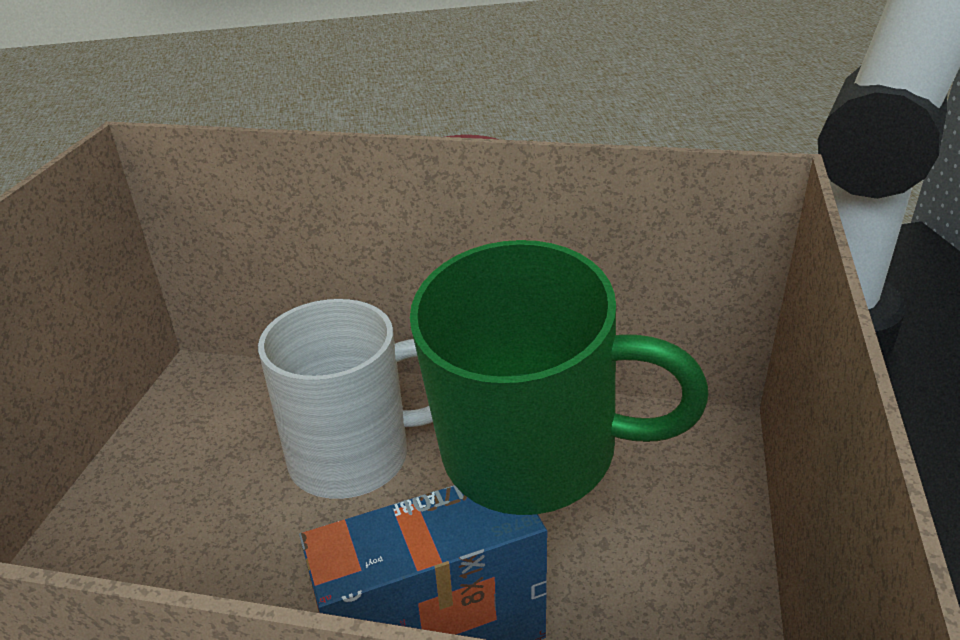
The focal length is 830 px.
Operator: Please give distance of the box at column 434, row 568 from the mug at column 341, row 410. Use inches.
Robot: approx 4.8 in
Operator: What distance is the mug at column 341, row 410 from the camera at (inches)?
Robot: Maybe 16.8 in.
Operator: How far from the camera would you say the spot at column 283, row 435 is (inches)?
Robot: Close to 17.8 in.
